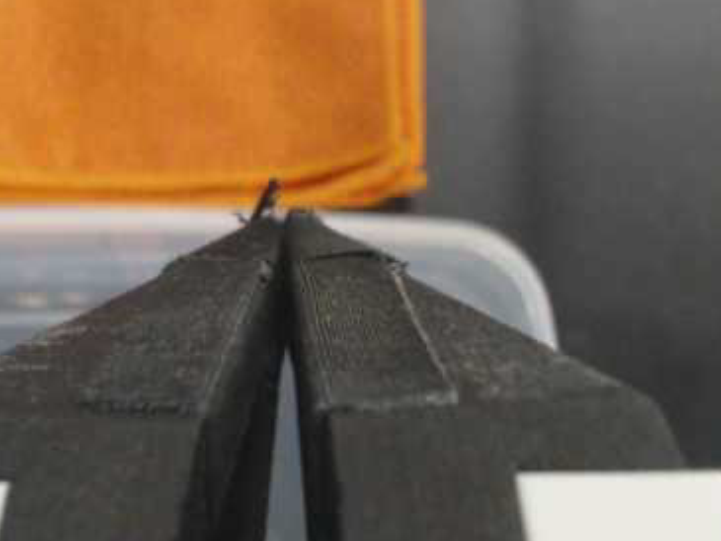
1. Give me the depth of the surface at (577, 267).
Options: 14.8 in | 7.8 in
14.8 in
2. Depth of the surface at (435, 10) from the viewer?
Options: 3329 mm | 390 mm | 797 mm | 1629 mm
390 mm
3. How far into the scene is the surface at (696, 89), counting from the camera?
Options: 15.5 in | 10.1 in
15.5 in
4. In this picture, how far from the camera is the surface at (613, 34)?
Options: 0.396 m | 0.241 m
0.396 m
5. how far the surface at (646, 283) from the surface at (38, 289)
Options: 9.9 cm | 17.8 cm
17.8 cm
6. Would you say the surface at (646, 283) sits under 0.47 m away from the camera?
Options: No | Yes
Yes
